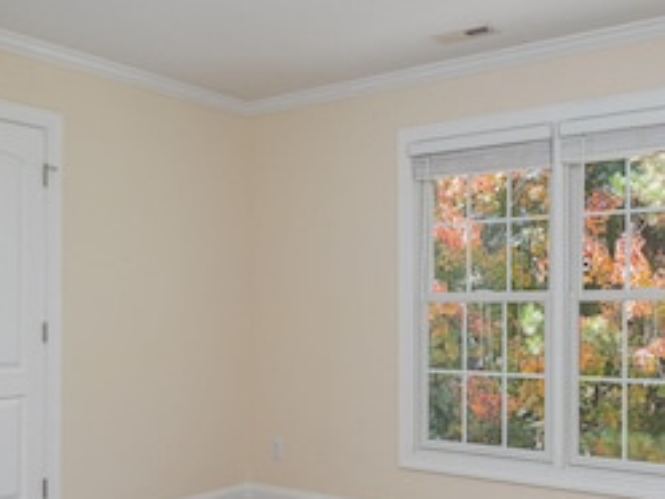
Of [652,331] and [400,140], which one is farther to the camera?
[400,140]

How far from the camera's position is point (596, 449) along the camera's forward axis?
419 centimetres

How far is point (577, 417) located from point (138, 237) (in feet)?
8.68

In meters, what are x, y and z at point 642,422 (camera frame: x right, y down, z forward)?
(1.53, 0.86, 4.07)

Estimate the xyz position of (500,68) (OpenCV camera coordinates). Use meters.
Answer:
(0.90, -0.96, 4.56)

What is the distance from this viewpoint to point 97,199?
4628 mm

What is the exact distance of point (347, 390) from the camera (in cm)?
504

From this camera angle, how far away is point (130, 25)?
13.4 feet

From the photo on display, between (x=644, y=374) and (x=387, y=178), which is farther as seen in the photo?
(x=387, y=178)

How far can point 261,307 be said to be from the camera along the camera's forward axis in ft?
18.1

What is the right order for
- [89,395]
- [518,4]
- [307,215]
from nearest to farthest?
[518,4] < [89,395] < [307,215]

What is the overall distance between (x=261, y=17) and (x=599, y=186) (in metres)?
1.89

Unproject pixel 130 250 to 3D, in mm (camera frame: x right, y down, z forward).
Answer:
(-1171, 19, 4800)

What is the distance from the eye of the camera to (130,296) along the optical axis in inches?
188

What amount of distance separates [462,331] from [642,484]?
1.27 metres

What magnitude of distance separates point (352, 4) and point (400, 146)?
1250 mm

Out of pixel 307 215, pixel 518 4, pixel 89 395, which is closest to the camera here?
pixel 518 4

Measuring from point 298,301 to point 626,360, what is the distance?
207 centimetres

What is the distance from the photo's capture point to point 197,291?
17.1 feet

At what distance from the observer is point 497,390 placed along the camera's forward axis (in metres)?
4.57

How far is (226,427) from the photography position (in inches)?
210

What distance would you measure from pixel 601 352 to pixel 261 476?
2.39 m

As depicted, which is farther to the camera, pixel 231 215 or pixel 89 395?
pixel 231 215
